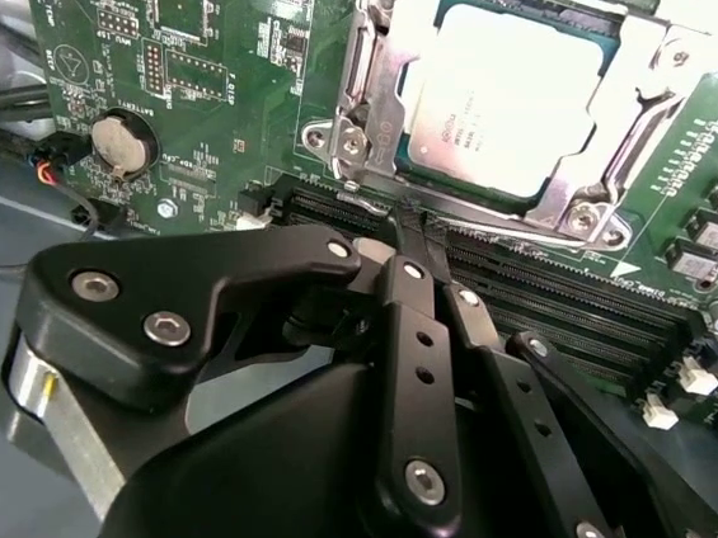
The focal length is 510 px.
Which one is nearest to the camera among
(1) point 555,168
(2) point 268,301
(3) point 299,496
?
(3) point 299,496

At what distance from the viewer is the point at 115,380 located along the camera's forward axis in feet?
0.22

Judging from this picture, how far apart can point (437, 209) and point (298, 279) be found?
0.07 meters

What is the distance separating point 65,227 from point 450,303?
0.521 feet

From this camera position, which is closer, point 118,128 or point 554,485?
point 554,485

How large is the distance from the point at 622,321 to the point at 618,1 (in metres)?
0.10

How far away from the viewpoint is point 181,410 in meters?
0.07

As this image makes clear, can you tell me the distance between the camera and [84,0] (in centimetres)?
14.9

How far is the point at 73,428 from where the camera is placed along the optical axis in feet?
0.22

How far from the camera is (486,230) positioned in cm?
15.6

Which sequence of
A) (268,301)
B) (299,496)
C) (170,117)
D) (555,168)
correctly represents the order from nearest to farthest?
(299,496), (268,301), (555,168), (170,117)

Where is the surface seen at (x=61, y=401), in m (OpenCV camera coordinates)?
(-0.040, 0.018, 0.069)

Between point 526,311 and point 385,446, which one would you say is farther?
point 526,311

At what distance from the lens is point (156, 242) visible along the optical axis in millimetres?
86

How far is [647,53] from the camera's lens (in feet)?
0.37

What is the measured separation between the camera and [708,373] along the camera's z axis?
149 millimetres

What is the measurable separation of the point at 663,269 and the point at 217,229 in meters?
0.15

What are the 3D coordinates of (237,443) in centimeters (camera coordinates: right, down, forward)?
(-1.6, 2.2, 6.5)

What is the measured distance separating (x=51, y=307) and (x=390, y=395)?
4.8 cm

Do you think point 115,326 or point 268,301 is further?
point 268,301

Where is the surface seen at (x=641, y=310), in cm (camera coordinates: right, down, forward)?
(9.0, 1.3, 15.8)

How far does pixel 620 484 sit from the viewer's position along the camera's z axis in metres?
0.09

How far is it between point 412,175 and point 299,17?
0.05 metres
